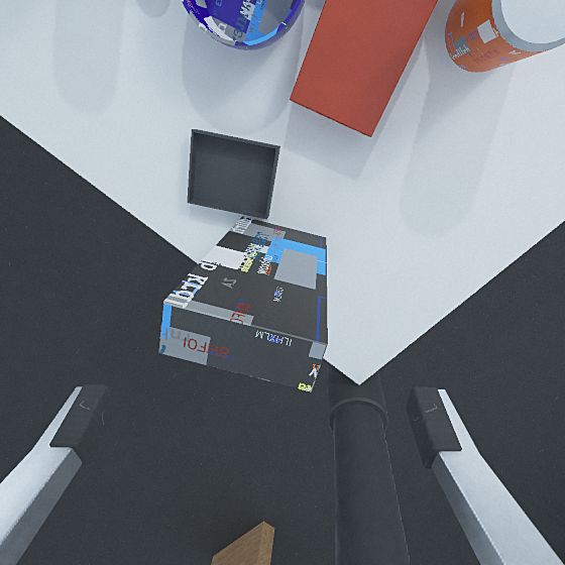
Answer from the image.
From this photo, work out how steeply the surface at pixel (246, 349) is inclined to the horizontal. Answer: about 0°
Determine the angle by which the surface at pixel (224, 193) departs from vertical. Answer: about 90°
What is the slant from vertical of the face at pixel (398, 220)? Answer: about 90°
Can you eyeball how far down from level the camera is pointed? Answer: about 65°
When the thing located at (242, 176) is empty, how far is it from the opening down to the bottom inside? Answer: about 14 mm
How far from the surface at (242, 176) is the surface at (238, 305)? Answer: about 219 mm
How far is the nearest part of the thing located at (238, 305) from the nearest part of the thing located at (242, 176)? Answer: about 6 mm
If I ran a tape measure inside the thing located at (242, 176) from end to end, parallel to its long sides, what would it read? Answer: about 92 mm
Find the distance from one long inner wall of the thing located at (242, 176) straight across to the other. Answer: about 76 mm
